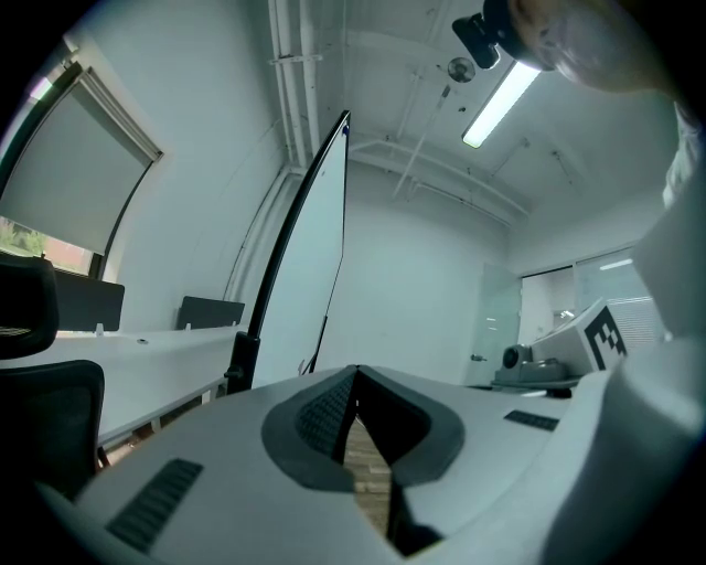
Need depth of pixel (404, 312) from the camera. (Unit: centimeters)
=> 201.6 cm
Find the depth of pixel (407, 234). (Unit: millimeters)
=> 2184 mm
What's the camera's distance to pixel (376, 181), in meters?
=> 2.281 m
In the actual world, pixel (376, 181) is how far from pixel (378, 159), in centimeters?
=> 34.1 cm
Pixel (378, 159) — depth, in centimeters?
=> 199.2 cm
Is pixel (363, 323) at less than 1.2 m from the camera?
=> no
